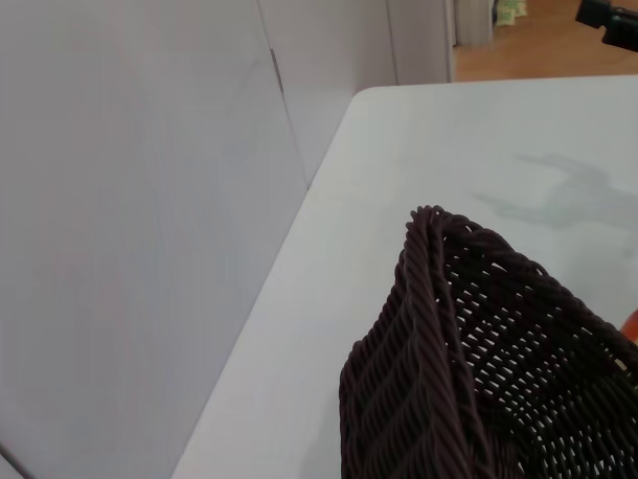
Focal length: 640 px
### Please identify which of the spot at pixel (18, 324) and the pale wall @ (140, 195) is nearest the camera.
spot at pixel (18, 324)

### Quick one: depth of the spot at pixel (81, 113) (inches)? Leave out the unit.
14.4

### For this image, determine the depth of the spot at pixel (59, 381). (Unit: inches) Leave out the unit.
14.0

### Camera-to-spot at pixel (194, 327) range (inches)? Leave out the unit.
19.1

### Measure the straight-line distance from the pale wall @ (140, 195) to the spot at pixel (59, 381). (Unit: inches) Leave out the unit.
5.1

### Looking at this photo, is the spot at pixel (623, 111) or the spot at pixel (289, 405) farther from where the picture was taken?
spot at pixel (623, 111)

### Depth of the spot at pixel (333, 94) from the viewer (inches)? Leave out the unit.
29.6

